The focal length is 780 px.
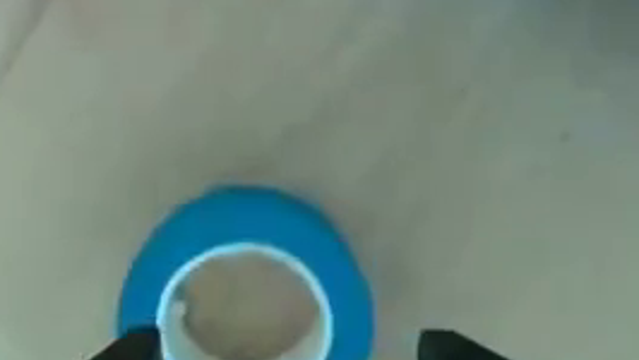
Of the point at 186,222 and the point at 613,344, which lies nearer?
the point at 186,222

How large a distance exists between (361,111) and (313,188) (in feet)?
0.074

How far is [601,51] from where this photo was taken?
7.88 inches

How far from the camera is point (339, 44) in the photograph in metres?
0.195

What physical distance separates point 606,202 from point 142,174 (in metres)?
0.117

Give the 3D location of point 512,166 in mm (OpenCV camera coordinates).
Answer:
(47, -3, 202)

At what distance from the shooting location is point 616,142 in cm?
20.4

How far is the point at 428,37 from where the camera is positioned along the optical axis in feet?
0.644

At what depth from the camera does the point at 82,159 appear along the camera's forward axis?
7.67 inches

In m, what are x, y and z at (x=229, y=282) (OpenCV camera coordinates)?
(-0.024, 0.027, 0.203)

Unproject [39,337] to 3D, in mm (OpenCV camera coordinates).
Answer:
(-77, 43, 203)

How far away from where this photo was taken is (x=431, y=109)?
19.9 cm

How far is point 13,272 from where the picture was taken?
0.199 metres

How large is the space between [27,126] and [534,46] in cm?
12.7

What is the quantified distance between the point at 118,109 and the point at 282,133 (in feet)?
0.137

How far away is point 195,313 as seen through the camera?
0.669ft

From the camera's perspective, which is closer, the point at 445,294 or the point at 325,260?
the point at 325,260

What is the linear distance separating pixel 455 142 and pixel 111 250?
92 millimetres

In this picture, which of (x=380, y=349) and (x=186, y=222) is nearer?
(x=186, y=222)

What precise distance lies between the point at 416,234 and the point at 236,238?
0.050 m

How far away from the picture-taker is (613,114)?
203 millimetres
